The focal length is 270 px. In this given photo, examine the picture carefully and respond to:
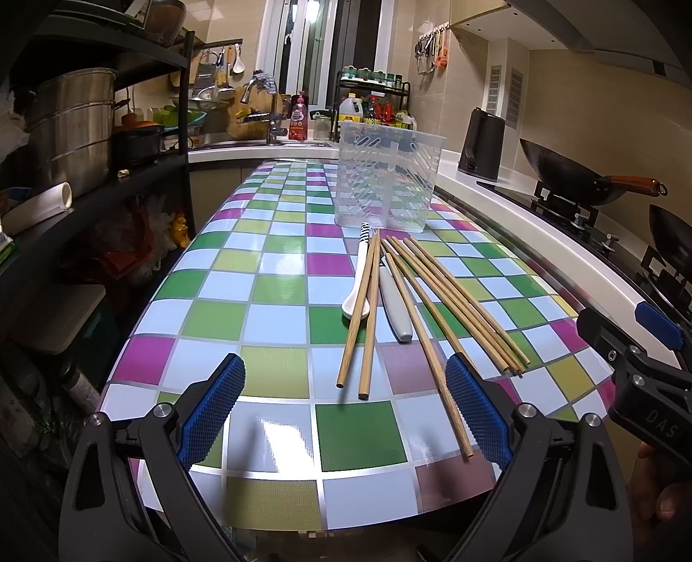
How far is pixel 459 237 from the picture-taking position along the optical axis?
398mm

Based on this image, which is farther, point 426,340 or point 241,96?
point 241,96

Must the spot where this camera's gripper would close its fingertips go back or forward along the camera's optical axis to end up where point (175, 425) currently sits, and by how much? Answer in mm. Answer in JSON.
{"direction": "back", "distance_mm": 71}

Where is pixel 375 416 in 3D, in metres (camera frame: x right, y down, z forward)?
(0.017, 0.081, 0.144)

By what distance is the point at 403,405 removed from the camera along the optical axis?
0.153 metres

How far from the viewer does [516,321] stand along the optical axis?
23.1cm

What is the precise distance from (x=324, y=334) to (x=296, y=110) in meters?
1.384

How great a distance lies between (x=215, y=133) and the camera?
1.188 m

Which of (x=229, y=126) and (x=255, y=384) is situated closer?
(x=255, y=384)

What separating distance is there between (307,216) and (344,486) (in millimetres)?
371

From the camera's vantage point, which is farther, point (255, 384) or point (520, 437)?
point (255, 384)

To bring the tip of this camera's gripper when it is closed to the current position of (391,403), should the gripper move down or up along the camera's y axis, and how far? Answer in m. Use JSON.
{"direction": "down", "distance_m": 0.042}

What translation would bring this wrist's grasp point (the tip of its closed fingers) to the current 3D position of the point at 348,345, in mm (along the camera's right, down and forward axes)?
(1, 11, 55)

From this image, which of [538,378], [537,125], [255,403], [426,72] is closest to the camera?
[255,403]

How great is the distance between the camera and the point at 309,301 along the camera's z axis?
232mm

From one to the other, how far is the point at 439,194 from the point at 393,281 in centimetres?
53.8

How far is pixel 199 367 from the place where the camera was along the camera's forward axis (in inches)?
6.04

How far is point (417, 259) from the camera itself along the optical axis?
12.92 inches

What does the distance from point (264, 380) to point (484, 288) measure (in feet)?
0.829

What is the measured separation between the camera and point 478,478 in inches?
4.23

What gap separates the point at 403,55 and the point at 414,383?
5.634 ft

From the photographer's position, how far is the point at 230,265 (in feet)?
0.854

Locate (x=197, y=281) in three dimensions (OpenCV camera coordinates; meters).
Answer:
(-0.146, 0.000, 0.230)

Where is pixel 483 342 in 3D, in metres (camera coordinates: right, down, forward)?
(0.114, 0.051, 0.198)

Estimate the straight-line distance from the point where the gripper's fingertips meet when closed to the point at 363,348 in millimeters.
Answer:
64

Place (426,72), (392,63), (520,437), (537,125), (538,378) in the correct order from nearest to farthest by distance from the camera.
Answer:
1. (520,437)
2. (538,378)
3. (537,125)
4. (426,72)
5. (392,63)

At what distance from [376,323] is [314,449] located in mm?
118
